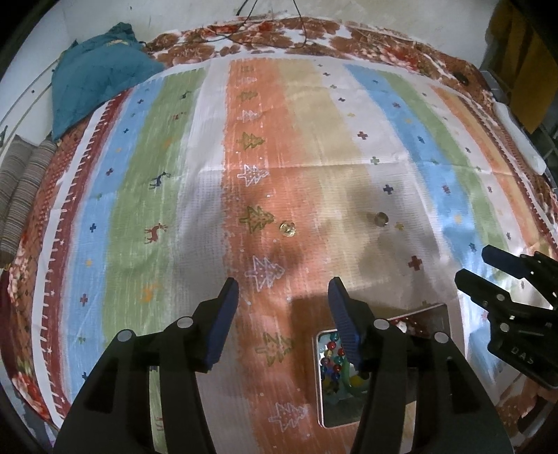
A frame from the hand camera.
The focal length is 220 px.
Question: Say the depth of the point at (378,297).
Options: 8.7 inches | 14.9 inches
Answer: 8.7 inches

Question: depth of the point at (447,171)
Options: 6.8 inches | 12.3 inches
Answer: 12.3 inches

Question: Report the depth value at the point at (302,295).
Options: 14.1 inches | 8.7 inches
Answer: 8.7 inches

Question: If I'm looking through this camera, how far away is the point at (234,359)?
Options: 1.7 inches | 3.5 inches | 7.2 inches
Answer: 7.2 inches

